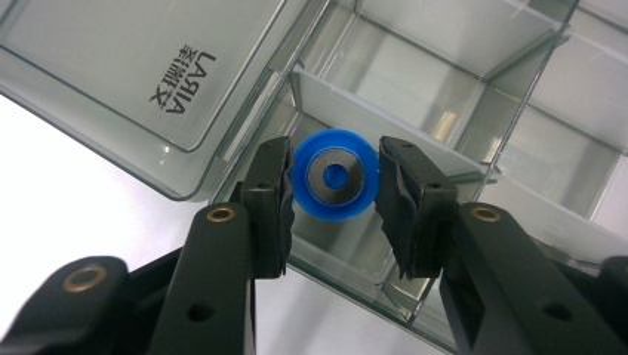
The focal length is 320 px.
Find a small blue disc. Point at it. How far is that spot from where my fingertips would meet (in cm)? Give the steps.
Where the fingertips would meet: pixel (328, 163), depth ≈ 10.8 cm
Small blue disc: pixel (333, 176), depth ≈ 9.6 cm
Forward = object depth − fingertip depth = 9.6 − 10.8 = -1.2 cm
Right of the fingertips ≈ 0.1 cm
Down from the fingertips ≈ 0.4 cm
Distance = √(forward² + right² + down²) = √((-1.2)² + 0.1² + 0.4²) = 1.3 cm
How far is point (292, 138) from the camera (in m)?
0.132
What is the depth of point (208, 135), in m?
0.113
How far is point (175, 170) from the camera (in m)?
0.112
